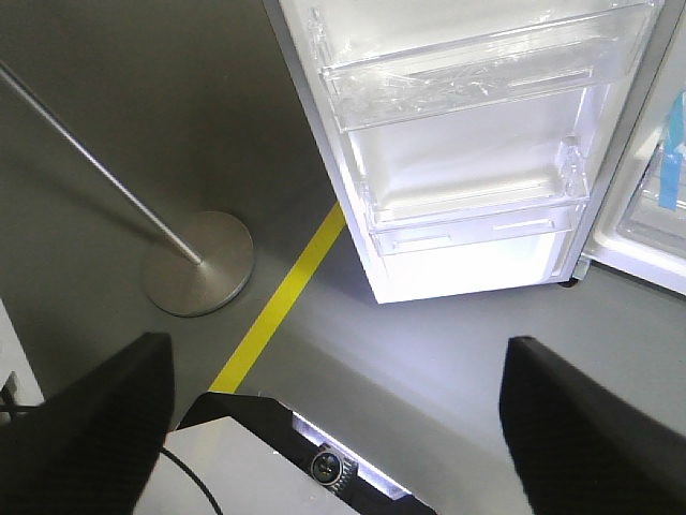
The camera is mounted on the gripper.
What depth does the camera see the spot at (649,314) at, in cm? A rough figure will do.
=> 98 centimetres
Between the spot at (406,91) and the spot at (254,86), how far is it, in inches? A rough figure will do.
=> 45 inches
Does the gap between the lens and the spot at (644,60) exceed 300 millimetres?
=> yes
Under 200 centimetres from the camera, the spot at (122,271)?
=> yes
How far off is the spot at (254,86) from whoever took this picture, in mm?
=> 1528 millimetres
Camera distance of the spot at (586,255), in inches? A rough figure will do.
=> 37 inches
